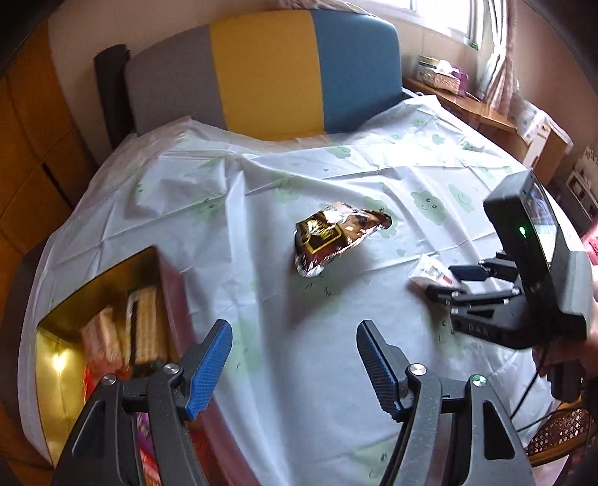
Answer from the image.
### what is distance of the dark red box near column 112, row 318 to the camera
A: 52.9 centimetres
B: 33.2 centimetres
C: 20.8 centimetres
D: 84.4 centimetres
C

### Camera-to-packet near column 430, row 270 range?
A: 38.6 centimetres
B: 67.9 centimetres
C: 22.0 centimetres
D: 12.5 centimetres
C

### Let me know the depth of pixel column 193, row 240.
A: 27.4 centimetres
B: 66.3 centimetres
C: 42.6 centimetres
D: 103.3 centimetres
A

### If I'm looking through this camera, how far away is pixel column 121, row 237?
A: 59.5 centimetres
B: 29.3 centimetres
B

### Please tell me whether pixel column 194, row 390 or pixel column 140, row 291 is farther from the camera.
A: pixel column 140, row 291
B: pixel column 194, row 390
A

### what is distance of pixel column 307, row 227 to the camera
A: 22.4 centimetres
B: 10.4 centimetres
A

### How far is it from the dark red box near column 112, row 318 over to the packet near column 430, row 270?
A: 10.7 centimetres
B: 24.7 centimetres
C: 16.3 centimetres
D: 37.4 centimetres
D

